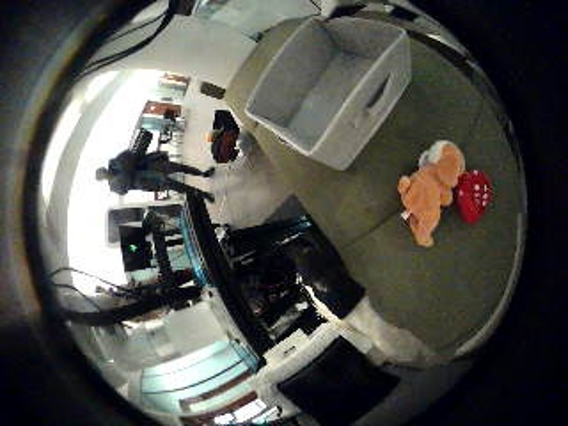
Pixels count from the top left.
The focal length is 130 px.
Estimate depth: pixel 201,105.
The camera is 2.664m from pixel 201,105.

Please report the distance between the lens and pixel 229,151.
Approximately 1.115m.

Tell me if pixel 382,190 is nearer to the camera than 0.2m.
nope

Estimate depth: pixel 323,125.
About 0.312m.

